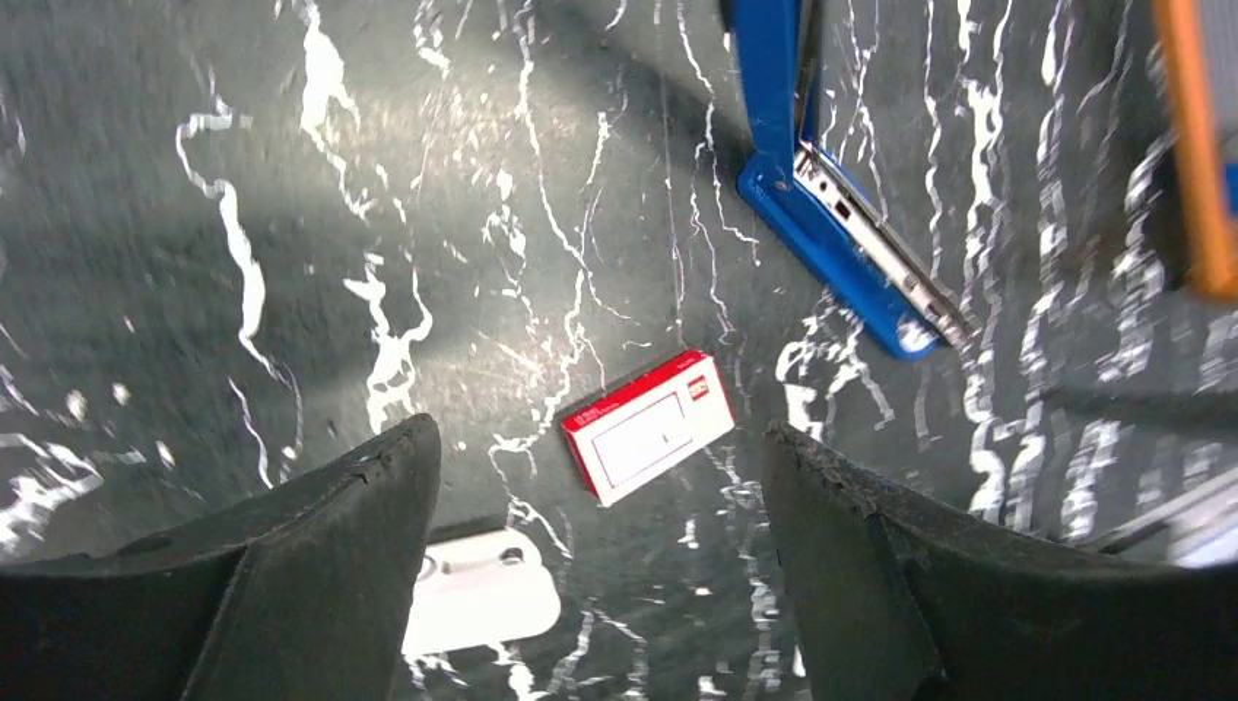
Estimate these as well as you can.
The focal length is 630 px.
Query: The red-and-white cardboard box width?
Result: 0.042 meters
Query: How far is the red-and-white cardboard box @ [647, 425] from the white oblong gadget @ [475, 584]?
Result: 0.091 meters
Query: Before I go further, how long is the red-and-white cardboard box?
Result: 0.072 meters
